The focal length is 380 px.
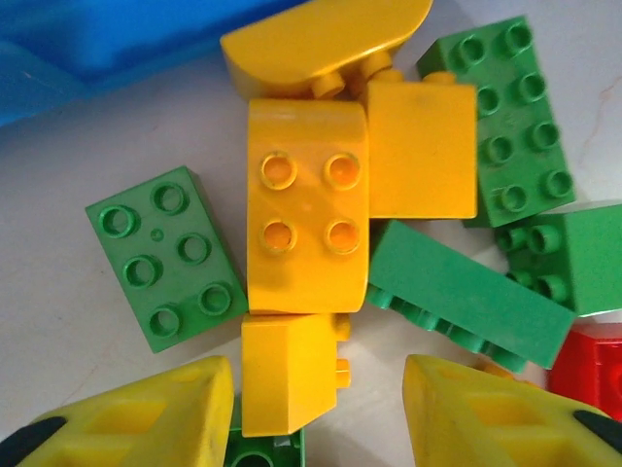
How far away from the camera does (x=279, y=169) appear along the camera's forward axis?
0.310 ft

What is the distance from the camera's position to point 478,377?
76 millimetres

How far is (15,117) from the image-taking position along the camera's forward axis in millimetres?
99

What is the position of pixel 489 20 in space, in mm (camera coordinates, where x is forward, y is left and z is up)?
(142, -67, 79)

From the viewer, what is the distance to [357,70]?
11.2cm

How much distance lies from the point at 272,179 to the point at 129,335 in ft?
0.26

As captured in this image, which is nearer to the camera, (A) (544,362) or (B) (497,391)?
(B) (497,391)

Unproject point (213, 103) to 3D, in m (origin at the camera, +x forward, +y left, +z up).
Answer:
(0.131, 0.034, 0.045)

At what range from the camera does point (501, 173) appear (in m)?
0.12

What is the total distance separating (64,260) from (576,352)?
177 mm

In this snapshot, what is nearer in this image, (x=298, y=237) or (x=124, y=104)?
(x=298, y=237)

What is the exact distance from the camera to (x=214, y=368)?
8.3cm

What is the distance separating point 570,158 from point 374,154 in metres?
0.09

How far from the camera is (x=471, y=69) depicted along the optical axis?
0.12 meters

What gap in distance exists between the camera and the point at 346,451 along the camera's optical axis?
0.14 m

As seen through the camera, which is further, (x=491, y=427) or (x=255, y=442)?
(x=255, y=442)

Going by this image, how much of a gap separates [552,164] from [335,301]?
0.09 metres

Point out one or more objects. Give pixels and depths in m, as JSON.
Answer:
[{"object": "small yellow-orange brick", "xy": [290, 376], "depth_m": 0.106}]
